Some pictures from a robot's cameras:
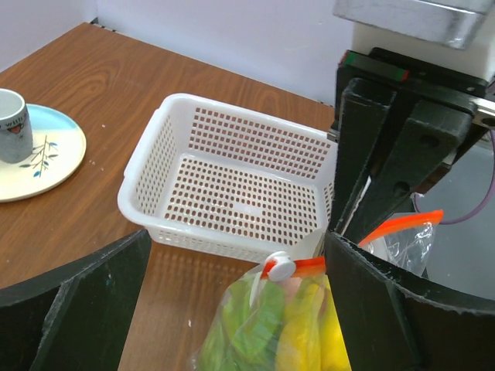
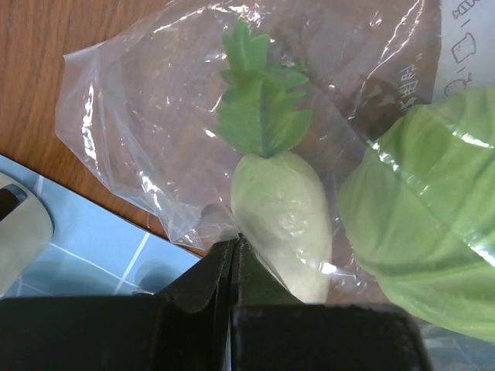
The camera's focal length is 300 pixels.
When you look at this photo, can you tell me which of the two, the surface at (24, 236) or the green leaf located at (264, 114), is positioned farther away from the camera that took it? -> the surface at (24, 236)
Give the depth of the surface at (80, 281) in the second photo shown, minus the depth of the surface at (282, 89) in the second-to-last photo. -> -24.2in
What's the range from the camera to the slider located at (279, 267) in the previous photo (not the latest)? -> roughly 6.3in
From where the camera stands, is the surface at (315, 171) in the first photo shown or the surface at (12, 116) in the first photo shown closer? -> the surface at (12, 116) in the first photo shown
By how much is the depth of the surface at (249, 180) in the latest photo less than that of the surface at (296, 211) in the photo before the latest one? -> 15.8in
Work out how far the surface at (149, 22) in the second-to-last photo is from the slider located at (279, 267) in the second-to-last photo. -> roughly 34.4in
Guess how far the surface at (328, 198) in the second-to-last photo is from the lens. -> roughly 21.9in
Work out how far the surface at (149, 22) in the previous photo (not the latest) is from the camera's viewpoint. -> roughly 32.1in
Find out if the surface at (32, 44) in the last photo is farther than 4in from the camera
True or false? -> true
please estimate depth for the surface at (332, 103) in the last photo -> roughly 5.7in
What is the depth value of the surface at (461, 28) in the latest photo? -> roughly 5.0in
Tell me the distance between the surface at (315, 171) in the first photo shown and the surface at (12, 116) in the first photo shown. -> roughly 19.0in
